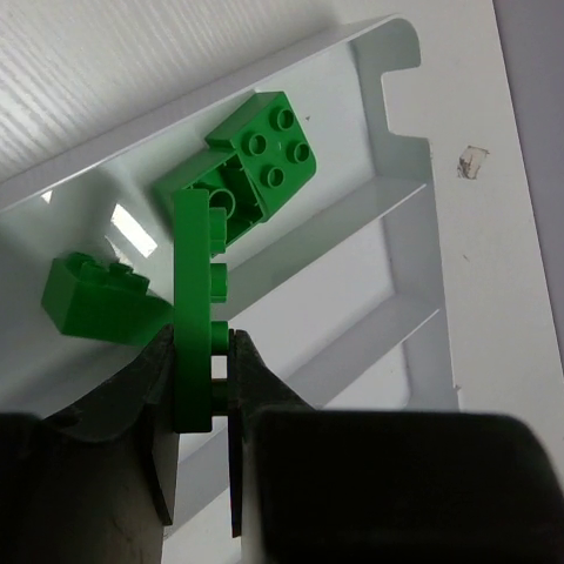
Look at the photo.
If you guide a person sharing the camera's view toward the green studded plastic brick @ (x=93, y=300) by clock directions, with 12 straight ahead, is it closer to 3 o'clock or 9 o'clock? 9 o'clock
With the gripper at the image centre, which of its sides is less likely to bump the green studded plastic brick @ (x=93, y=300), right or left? right
